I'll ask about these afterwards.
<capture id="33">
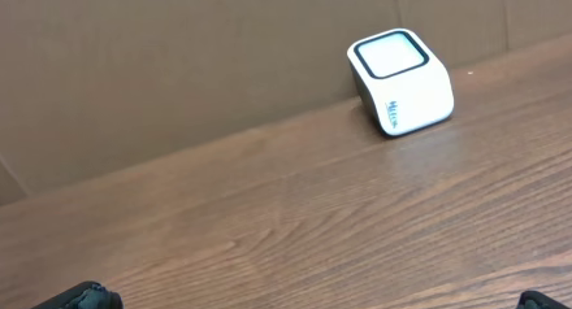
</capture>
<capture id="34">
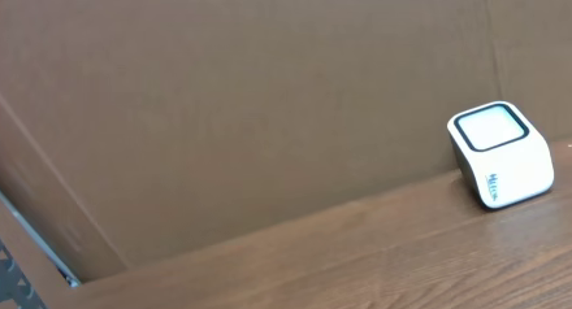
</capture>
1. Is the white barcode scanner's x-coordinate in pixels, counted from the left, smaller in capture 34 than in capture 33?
no
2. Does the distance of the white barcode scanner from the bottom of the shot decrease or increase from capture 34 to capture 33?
increase
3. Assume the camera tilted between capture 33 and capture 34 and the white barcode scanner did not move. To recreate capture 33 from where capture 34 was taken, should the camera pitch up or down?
down
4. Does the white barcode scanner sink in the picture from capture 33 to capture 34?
yes
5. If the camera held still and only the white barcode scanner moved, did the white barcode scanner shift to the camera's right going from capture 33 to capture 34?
yes
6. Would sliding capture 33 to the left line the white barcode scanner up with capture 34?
no
